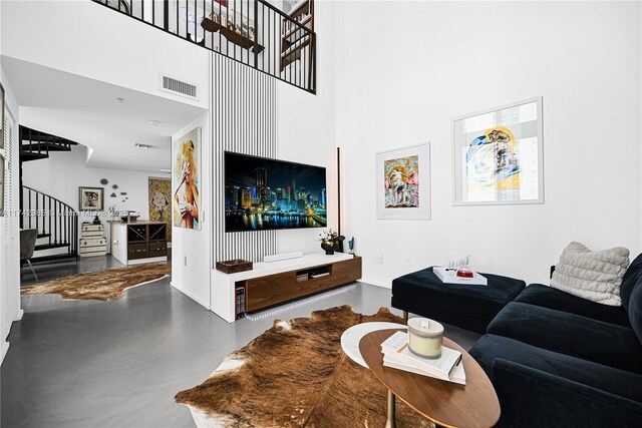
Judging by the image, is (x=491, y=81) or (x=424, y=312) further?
(x=491, y=81)

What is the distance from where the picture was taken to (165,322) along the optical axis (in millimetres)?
2744

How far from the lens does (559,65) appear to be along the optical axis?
255cm

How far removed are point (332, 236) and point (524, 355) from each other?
2992 mm

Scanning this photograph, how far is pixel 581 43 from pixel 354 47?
2.83 meters

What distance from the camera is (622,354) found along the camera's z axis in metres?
1.31

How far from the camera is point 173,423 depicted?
4.69ft

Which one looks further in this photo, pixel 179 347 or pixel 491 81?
pixel 491 81

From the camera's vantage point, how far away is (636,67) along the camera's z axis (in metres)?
2.22

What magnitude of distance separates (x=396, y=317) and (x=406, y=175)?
185 cm

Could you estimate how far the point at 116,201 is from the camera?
744 centimetres

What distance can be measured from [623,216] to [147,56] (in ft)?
14.7

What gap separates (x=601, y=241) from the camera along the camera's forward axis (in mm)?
2350

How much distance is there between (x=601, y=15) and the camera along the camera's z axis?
92.9 inches

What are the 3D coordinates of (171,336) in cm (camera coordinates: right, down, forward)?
(-135, 110, 243)

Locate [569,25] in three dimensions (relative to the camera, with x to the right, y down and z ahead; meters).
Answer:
(2.30, -1.75, 2.50)

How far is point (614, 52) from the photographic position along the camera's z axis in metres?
2.31

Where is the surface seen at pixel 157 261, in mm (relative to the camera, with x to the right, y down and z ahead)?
(-3614, 1045, 5996)

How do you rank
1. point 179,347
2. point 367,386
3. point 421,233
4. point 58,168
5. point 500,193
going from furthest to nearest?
1. point 58,168
2. point 421,233
3. point 500,193
4. point 179,347
5. point 367,386

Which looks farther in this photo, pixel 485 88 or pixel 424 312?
pixel 485 88

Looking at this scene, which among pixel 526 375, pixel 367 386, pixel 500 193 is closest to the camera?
pixel 526 375

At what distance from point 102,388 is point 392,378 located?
1859 mm

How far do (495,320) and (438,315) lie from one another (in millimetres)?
643
